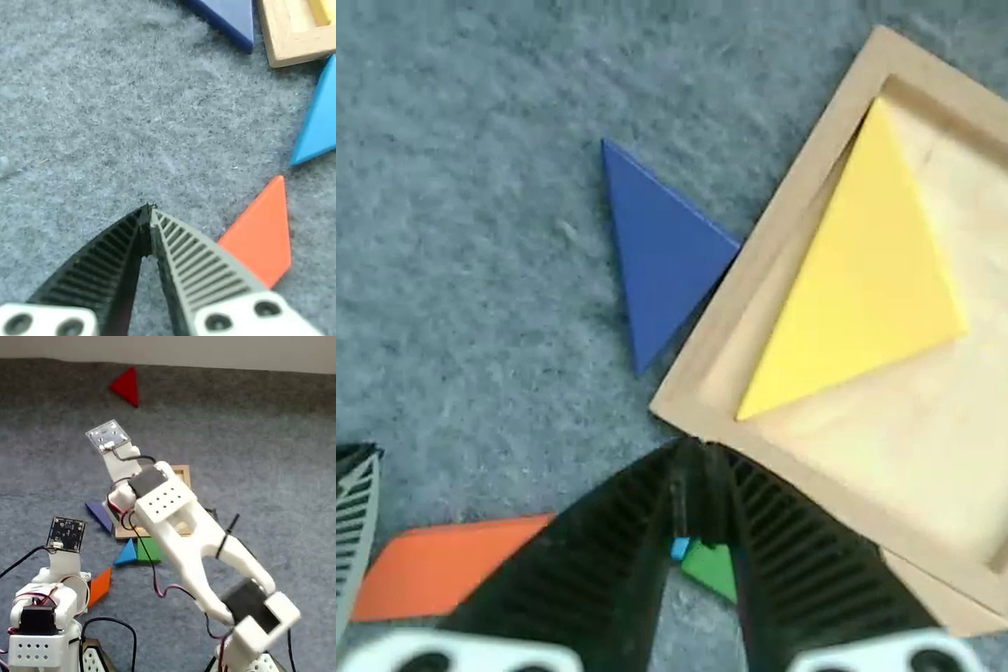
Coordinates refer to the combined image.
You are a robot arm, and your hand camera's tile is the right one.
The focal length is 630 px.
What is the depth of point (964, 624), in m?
0.183
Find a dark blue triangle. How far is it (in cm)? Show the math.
Pixel: (654, 252)
Edges: (617, 258), (733, 237)
Apparent size = sqrt((733 - 617)**2 + (258 - 237)**2) = 118 px
Real size ~ 3.2 cm
Depth = focal length * real size / apparent size = 630 * 3.2 / 118 = 17.1 cm
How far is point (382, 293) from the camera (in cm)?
18.3
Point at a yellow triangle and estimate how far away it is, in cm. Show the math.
Pixel: (860, 287)
Edges: (806, 256), (966, 325)
Apparent size = sqrt((966 - 806)**2 + (325 - 256)**2) = 174 px
Real size ~ 4.6 cm
Depth = focal length * real size / apparent size = 630 * 4.6 / 174 = 16.7 cm
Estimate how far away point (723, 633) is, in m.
0.194
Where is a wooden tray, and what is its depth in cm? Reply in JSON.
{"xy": [762, 268], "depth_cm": 17.1}
